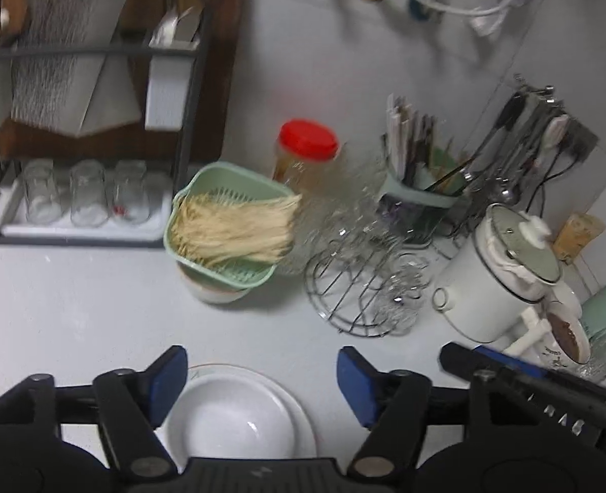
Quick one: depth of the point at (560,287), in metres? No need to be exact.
The point at (560,287) lies at roughly 0.73 metres from the camera.
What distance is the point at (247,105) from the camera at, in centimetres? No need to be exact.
Measured from the camera, the point at (247,105) is 55 centimetres away.
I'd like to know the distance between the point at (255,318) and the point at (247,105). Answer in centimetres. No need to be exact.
Measured point to point, the point at (255,318) and the point at (247,105) are 31 centimetres apart.
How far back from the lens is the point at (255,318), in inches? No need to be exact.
From the viewpoint of this photo, the point at (255,318) is 20 inches away.
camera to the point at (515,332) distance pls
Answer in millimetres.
The point at (515,332) is at a depth of 662 millimetres.
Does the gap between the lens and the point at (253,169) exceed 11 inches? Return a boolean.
true
